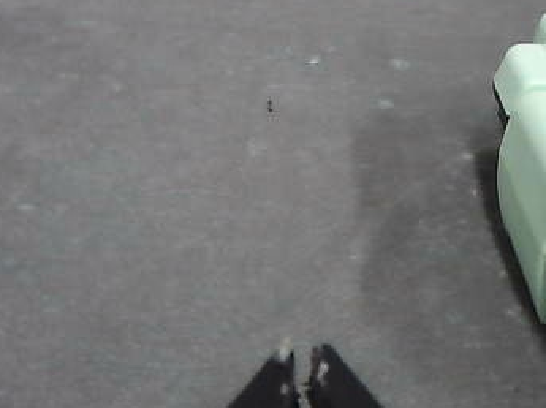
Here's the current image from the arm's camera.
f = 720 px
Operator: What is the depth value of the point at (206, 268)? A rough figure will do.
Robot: 33 centimeters.
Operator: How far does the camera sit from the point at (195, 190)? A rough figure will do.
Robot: 38 centimeters.
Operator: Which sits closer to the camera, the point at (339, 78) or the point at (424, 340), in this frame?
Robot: The point at (424, 340).
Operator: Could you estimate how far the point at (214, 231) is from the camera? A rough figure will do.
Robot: 35 centimeters.
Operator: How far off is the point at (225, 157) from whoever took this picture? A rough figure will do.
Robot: 41 centimeters.
